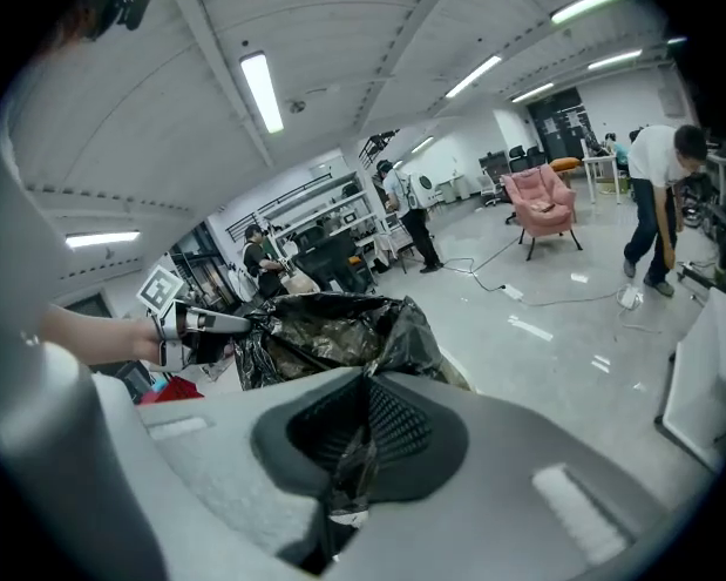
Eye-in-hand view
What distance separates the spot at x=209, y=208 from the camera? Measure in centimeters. about 274.7 centimeters
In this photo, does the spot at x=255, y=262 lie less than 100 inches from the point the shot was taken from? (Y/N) Y
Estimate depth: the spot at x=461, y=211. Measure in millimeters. about 4316 millimeters
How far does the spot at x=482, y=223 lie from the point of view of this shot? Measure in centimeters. about 310.6 centimeters
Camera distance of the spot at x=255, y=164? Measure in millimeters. about 2611 millimeters
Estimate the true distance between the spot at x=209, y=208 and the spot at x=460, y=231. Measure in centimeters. about 519.9 centimeters
